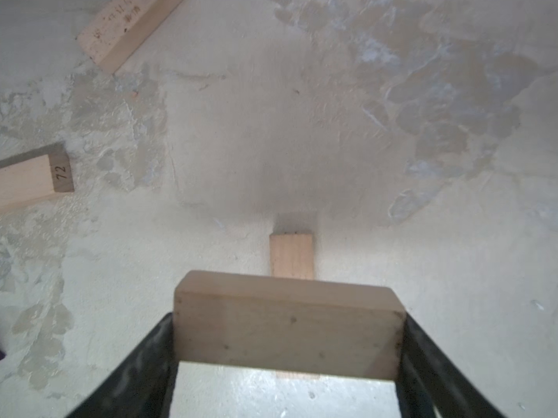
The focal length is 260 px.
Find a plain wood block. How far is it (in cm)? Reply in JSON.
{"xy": [253, 321], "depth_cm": 8.3}
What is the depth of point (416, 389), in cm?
7.6
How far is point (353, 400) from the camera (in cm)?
15.6
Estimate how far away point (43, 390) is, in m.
0.181
